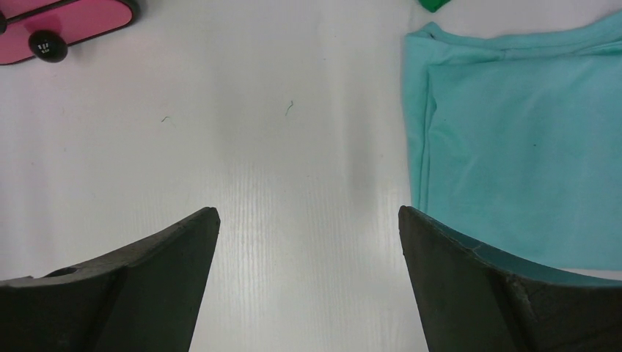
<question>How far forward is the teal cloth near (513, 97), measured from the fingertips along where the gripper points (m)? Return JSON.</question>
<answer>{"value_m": 0.15}</answer>
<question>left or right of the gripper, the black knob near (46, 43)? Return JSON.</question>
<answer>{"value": "left"}</answer>
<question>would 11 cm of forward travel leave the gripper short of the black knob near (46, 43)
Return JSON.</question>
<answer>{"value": true}</answer>
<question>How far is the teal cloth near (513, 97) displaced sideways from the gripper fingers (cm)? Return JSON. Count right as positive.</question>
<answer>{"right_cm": 19}</answer>
